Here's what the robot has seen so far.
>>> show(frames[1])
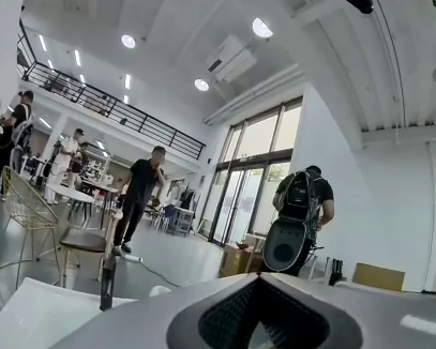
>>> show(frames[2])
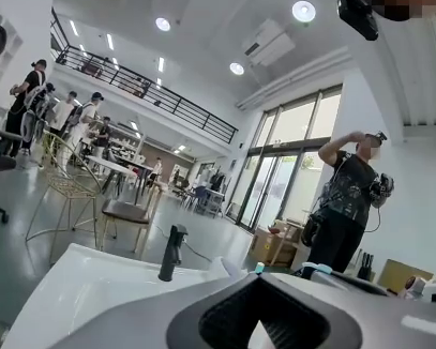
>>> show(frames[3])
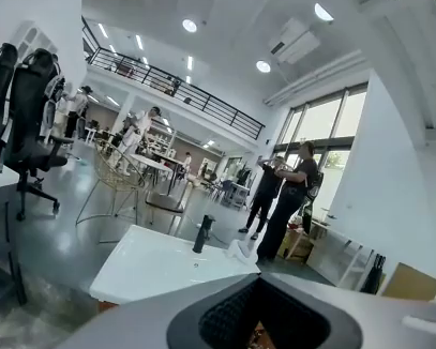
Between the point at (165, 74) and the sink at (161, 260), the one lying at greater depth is the point at (165, 74).
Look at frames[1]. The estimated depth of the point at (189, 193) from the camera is 5.49 metres.
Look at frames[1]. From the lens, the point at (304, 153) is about 2.72 metres away.
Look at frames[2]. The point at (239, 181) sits 5.61 metres from the camera.
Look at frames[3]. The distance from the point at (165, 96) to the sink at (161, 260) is 6.23 metres.
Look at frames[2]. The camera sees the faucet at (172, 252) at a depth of 0.41 metres.
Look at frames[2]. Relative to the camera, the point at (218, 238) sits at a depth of 2.77 metres.
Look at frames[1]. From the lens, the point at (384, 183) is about 1.41 metres away.
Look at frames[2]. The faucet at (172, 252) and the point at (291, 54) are 5.58 metres apart.
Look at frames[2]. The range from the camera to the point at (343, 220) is 0.86 metres.
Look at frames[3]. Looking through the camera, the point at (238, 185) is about 4.96 metres away.
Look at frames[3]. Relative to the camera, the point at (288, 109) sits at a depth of 5.66 metres.
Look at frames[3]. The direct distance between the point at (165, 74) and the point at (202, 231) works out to 6.82 metres.
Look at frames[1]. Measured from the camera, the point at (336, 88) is 1.25 metres away.
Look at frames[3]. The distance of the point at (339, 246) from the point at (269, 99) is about 6.08 metres.
